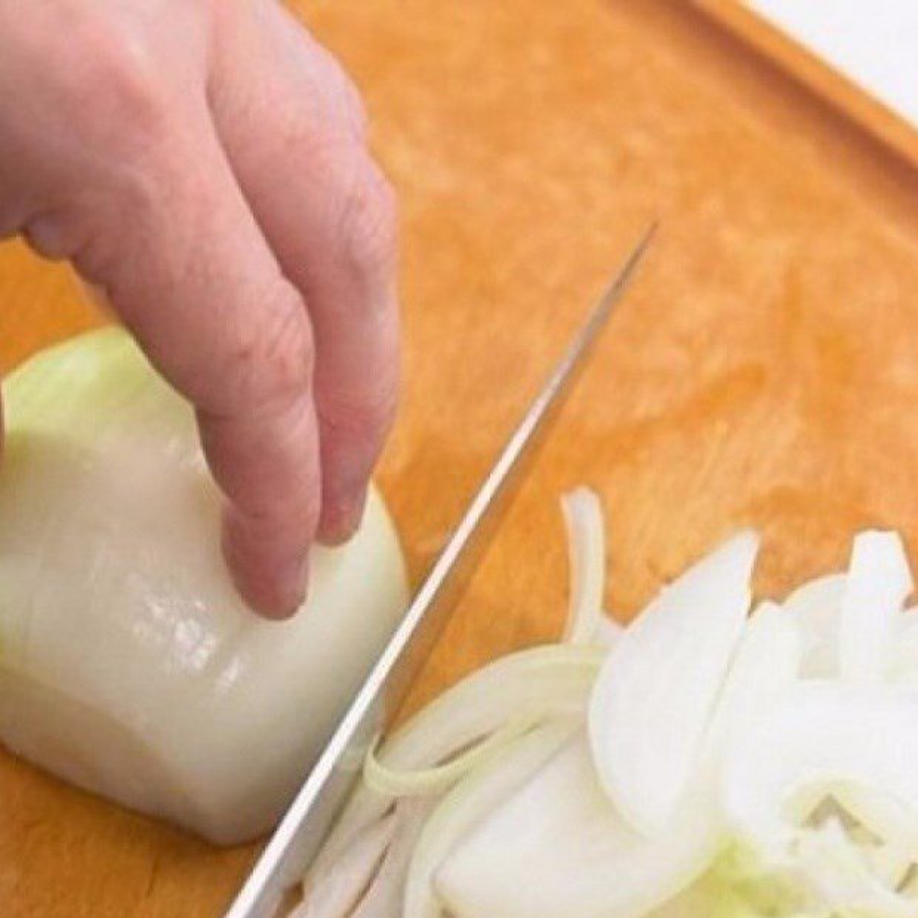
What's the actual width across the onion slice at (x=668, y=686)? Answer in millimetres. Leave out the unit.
19
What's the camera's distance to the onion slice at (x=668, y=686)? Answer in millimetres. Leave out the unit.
561
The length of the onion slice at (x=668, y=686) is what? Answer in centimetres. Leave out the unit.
5
